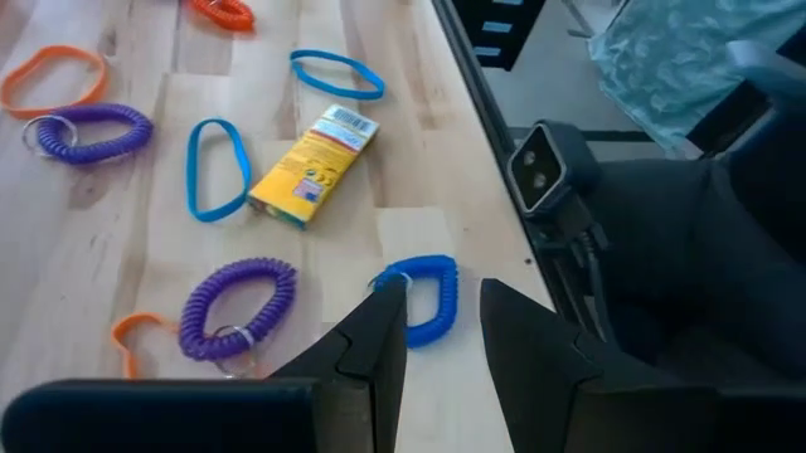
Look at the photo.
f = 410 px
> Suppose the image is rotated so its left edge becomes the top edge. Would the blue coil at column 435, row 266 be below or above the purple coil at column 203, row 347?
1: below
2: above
1
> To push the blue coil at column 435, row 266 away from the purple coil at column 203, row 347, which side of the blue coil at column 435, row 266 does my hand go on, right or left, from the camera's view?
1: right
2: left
2
